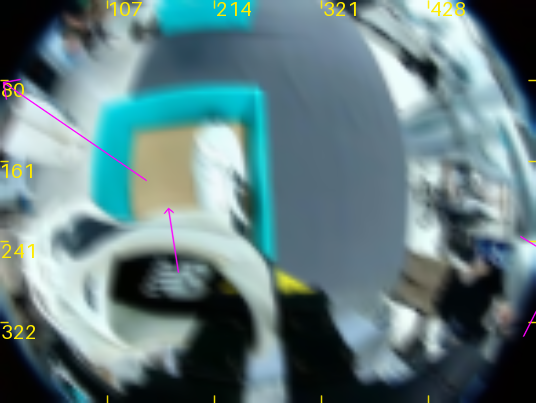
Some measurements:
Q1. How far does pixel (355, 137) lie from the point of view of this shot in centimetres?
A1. About 47.2 centimetres

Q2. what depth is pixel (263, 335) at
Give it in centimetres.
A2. About 7.1 centimetres

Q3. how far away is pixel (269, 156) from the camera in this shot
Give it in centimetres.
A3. About 40.4 centimetres

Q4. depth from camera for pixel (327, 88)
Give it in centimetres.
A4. About 44.5 centimetres

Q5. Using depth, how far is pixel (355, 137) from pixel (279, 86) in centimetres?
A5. About 27.4 centimetres

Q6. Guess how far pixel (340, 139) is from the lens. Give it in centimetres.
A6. About 45.6 centimetres

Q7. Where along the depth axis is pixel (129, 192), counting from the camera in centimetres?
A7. About 31.3 centimetres

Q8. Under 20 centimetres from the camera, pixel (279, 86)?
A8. No

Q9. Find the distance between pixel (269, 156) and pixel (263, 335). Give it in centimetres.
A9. About 37.8 centimetres

